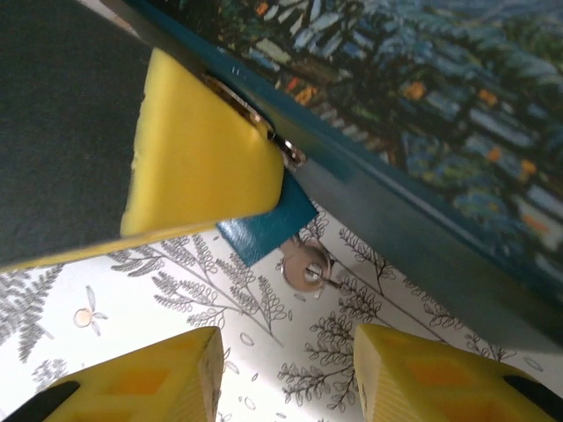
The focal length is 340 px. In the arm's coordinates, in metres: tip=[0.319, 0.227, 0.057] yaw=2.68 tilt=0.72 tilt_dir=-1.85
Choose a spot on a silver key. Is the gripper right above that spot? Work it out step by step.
Silver key: pixel (304, 269)
Spot straight below the gripper: (305, 330)
Offset right in the image ~ 0.000 m
Offset up in the image ~ 0.024 m
Image right, in the arm's axes = (cos(yaw), sin(yaw)) = (cos(2.68), sin(2.68)) = (-0.895, 0.445)
Image up, in the arm's axes = (-sin(yaw), cos(yaw)) = (-0.445, -0.895)
Move = offset right * image right + offset up * image up = 0.000 * (-0.895, 0.445) + 0.024 * (-0.445, -0.895) = (-0.011, -0.021) m
Target = tip + move = (0.319, 0.227) + (-0.011, -0.021) = (0.308, 0.206) m
Distance to move = sqrt((-0.011)**2 + (-0.021)**2) = 0.024 m
Lined up (within 0.02 m)? 0.024 >= 0.02, so no
